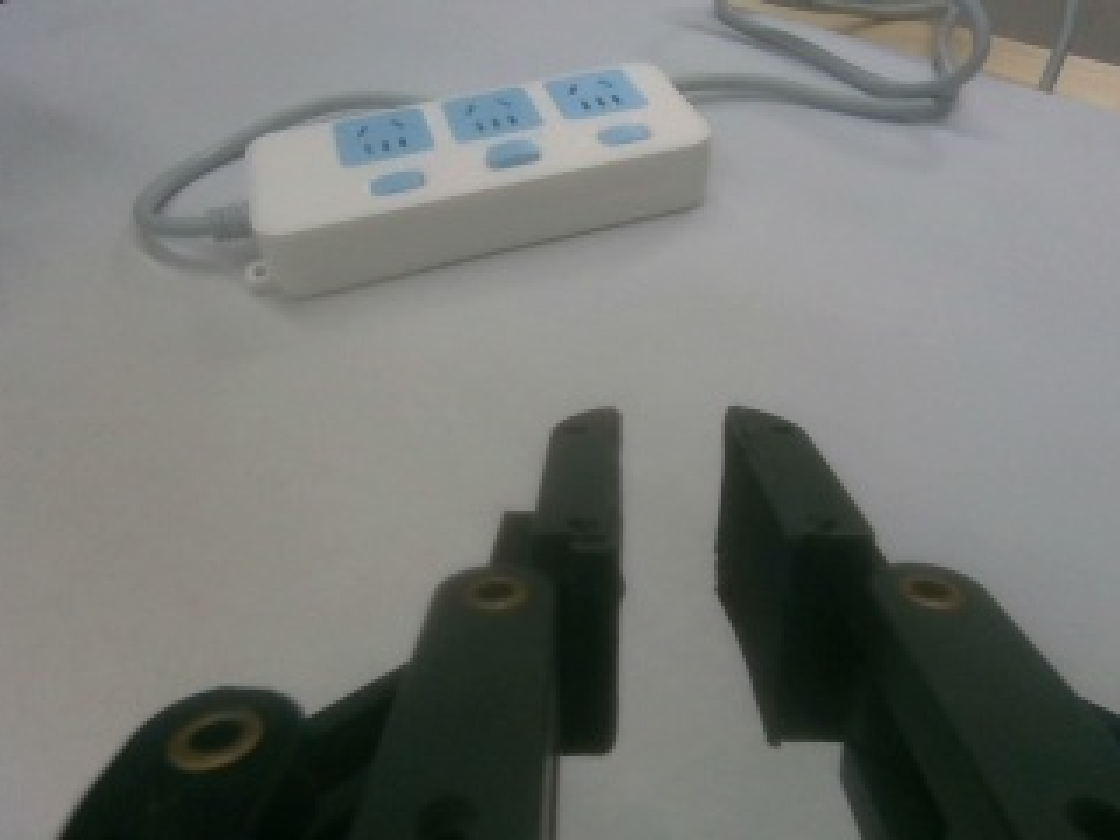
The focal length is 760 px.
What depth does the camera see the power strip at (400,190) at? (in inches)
10.2 inches.

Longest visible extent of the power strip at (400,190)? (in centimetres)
16.1 centimetres.

